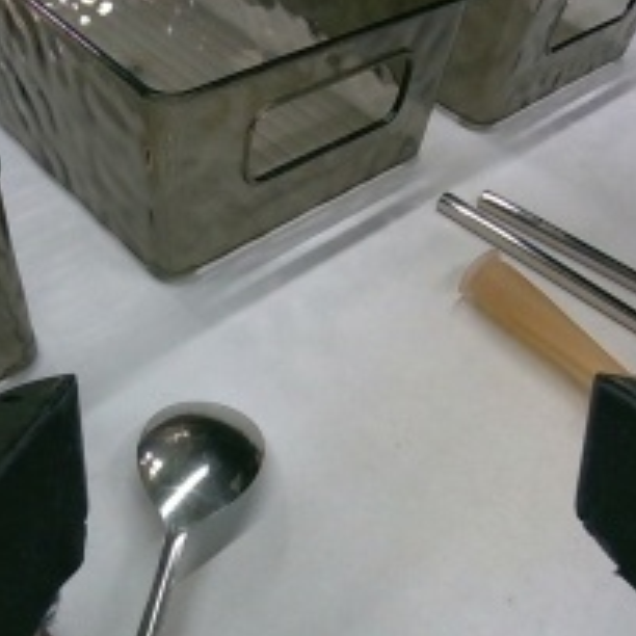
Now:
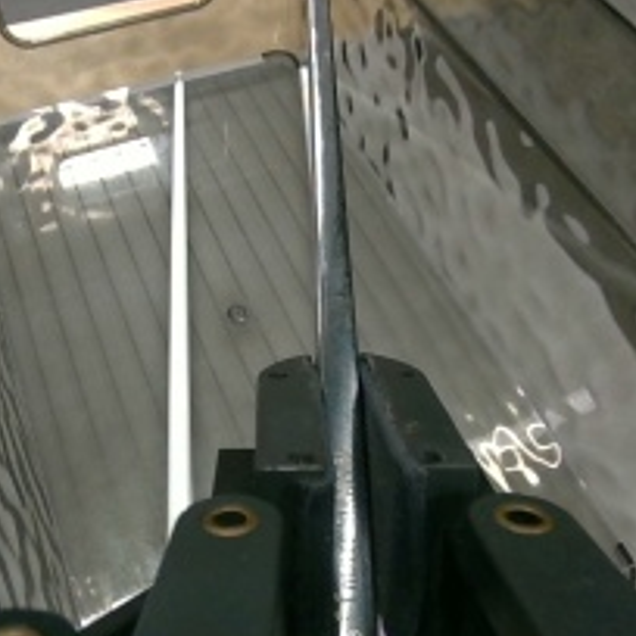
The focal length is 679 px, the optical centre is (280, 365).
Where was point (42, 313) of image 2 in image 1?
out of view
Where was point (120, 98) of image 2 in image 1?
out of view
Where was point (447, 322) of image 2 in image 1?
out of view
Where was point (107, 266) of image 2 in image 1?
out of view
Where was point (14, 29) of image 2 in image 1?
out of view
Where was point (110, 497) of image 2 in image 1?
out of view
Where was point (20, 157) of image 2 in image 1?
out of view
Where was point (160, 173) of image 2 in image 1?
out of view
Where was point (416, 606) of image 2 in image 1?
on the gripper
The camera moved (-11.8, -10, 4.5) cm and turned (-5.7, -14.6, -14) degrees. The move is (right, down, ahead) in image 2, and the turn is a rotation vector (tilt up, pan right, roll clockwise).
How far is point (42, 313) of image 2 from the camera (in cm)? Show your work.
Match in image 1: out of view, so can't triangulate
Depth ≈ 23.0 cm
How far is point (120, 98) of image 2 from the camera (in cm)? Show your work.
Match in image 1: out of view, so can't triangulate
Depth ≈ 28.7 cm
